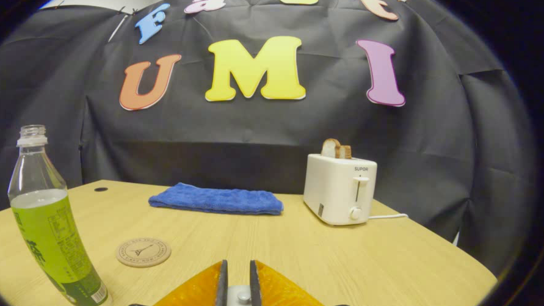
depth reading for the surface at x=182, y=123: 64.5cm
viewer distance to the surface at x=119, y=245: 20.2cm
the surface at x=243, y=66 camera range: 64.9cm
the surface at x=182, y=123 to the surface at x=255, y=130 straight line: 27.2cm
